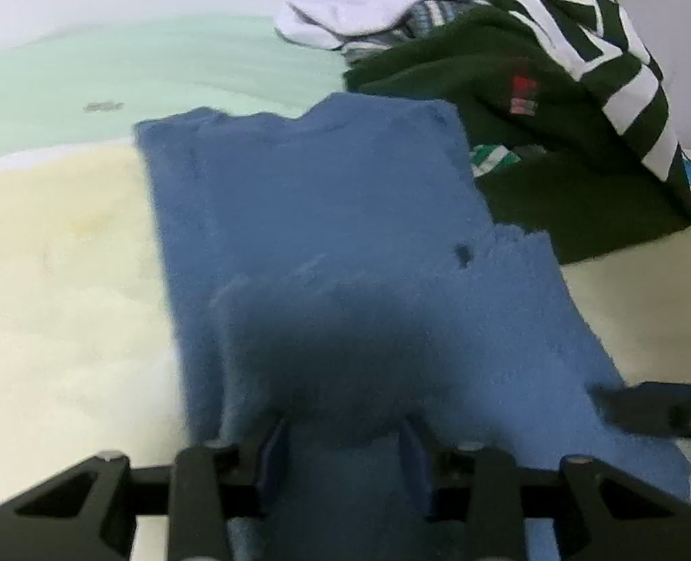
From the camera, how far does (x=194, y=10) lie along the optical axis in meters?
0.471

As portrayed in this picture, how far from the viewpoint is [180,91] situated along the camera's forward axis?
37.6 cm

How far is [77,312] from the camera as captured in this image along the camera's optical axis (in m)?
0.221

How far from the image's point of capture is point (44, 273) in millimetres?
231

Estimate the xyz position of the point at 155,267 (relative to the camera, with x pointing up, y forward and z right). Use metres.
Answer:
(0.007, 0.250, -0.099)

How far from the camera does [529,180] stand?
351 mm

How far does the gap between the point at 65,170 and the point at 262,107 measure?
0.161m

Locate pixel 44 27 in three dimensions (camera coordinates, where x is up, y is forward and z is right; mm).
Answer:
(270, 411, -315)

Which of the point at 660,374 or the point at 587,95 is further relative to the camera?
the point at 587,95

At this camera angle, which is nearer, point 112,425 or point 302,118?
point 112,425

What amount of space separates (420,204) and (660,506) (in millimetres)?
233

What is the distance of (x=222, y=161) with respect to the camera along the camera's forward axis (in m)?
0.273

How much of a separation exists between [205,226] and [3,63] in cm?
35.1

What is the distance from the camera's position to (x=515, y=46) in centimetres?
38.1

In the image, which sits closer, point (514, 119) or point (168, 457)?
point (168, 457)

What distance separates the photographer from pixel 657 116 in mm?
403
